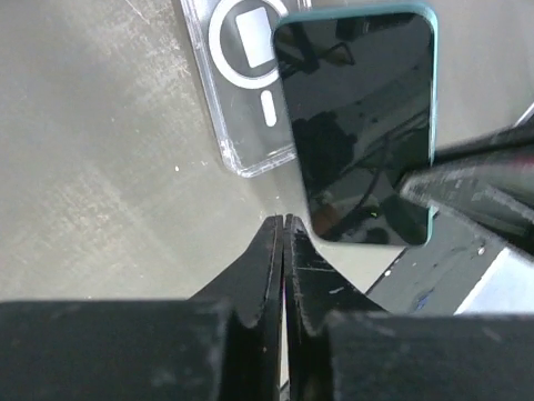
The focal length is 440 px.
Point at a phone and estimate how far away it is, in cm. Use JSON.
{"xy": [358, 66], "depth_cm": 19.3}
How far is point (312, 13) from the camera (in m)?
0.184
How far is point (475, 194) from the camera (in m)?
0.215
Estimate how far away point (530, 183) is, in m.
0.201
